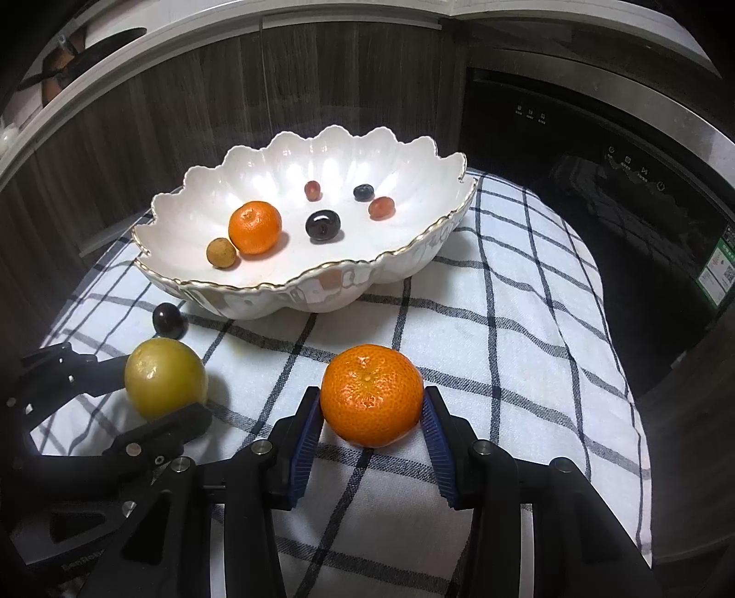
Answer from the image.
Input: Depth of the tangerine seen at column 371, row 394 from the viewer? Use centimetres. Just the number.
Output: 10.2
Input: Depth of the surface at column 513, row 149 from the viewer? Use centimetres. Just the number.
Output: 39.1
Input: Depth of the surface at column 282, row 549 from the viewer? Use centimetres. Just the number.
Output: 9.3
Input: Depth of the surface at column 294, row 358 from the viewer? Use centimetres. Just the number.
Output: 16.6
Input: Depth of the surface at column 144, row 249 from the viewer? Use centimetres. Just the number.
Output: 15.2
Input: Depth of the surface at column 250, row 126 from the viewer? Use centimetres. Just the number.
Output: 42.1
